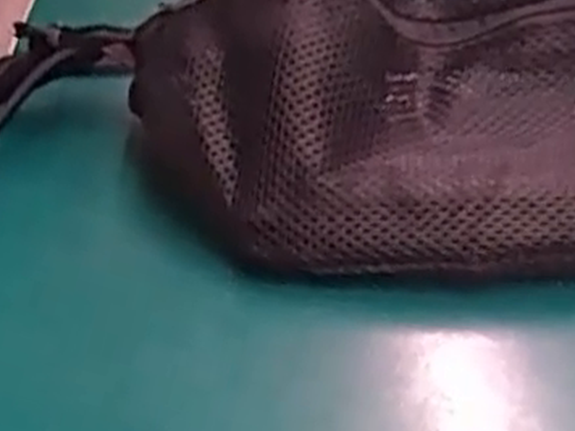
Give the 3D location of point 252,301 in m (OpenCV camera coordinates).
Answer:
(-0.012, 0.030, 0.360)

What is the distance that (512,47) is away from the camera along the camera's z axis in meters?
0.391

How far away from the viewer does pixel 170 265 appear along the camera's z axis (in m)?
0.389

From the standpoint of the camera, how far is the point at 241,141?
37.5 cm

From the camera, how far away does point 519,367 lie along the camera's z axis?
31.4cm

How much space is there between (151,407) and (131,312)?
0.191ft

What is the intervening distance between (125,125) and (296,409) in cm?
21.3

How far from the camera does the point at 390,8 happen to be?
412 millimetres

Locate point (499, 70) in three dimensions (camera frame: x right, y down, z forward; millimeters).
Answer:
(83, -57, 393)

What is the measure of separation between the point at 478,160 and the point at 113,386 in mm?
148

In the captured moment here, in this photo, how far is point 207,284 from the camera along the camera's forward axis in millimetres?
371

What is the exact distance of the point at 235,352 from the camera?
1.127 feet

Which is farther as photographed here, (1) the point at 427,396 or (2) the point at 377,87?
(2) the point at 377,87

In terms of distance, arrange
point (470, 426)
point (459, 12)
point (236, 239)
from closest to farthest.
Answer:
point (470, 426)
point (236, 239)
point (459, 12)

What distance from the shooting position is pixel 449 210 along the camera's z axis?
34.6 cm

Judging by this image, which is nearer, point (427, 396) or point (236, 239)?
point (427, 396)

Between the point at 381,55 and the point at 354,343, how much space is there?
123 mm

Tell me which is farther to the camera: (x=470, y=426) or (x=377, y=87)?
(x=377, y=87)

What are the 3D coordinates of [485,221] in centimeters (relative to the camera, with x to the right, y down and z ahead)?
(6.8, 0.2, 34.4)

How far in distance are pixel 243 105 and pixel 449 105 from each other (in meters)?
0.080

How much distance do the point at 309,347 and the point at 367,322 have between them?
0.87 inches

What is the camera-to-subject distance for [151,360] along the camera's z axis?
0.347m

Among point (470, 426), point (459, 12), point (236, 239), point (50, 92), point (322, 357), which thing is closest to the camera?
point (470, 426)
